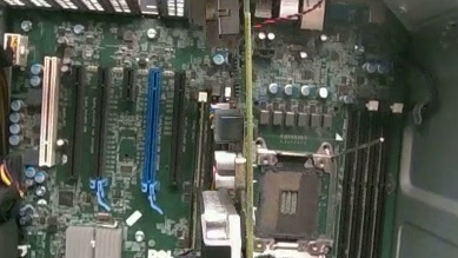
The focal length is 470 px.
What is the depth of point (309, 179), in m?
0.382
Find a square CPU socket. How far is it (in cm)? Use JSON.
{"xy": [290, 187], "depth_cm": 38.1}
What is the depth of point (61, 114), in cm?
37.2
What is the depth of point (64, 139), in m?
0.371
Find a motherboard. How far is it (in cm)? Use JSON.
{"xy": [128, 114], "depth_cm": 37.6}
